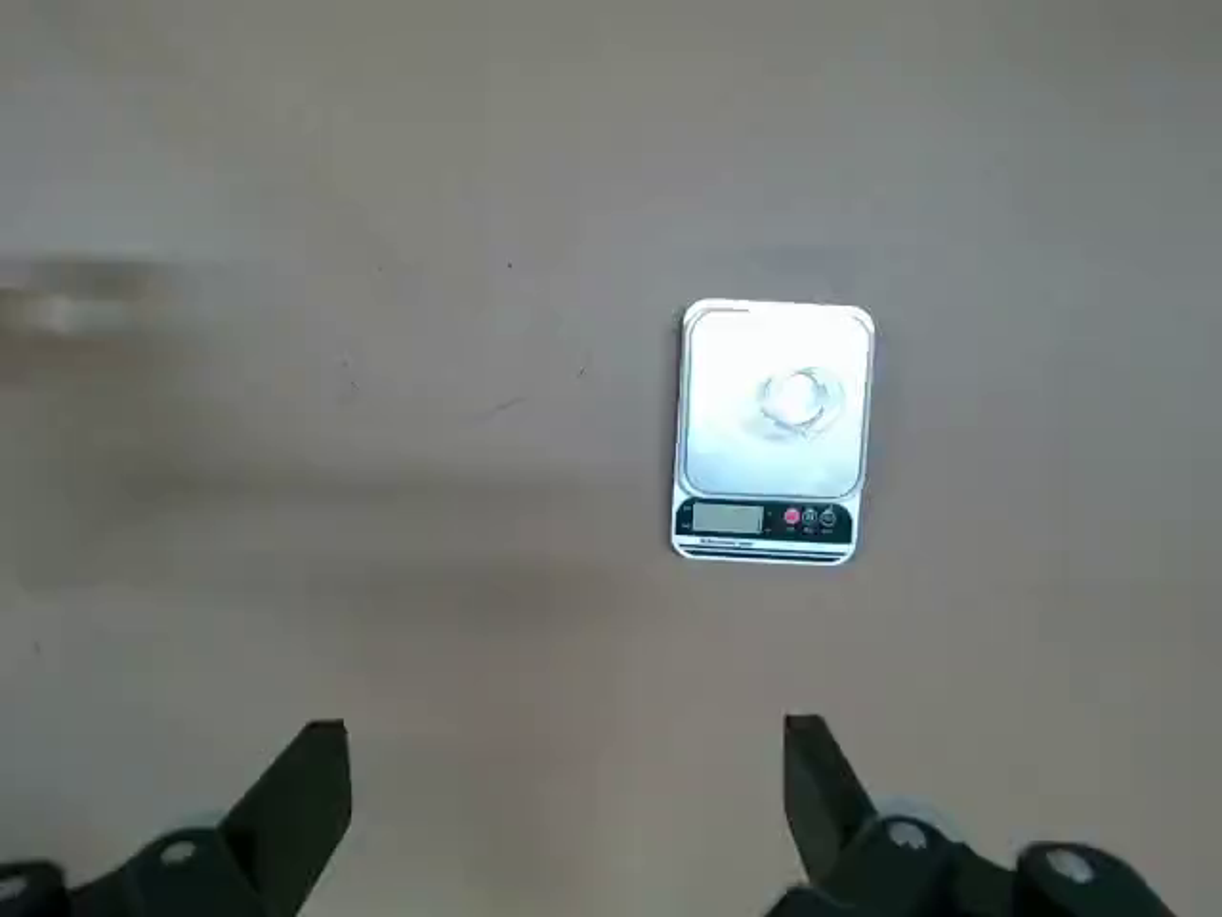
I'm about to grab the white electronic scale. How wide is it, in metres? about 0.146 m
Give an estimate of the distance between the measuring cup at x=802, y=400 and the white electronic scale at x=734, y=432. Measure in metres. about 0.058 m
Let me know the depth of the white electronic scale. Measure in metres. about 0.569 m
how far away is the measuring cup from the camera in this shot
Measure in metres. about 0.564 m
